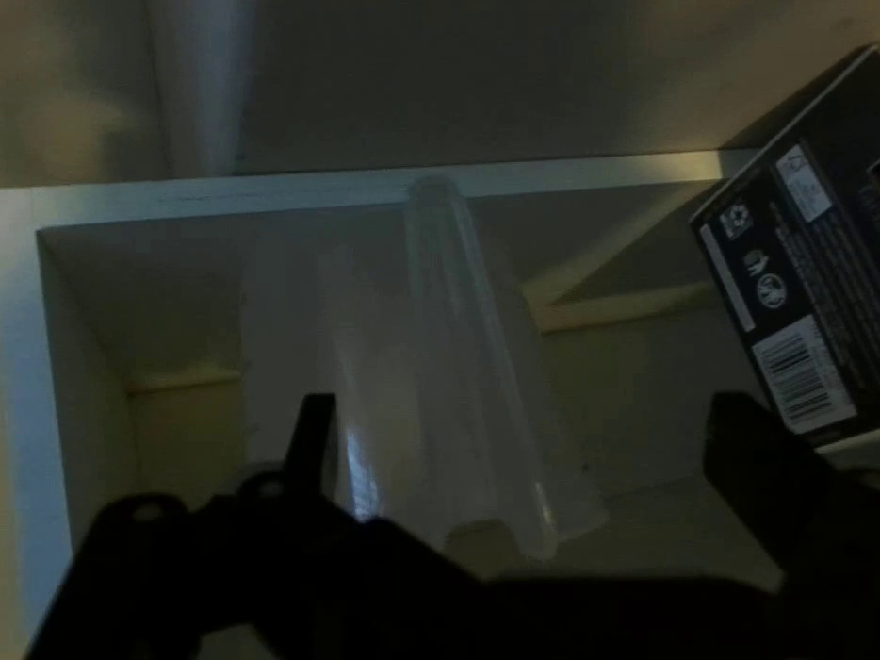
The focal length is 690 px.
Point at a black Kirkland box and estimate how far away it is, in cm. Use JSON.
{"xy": [855, 235], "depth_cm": 23.4}
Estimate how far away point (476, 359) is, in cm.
20.7
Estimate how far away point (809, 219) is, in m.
0.250
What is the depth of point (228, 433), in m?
0.581
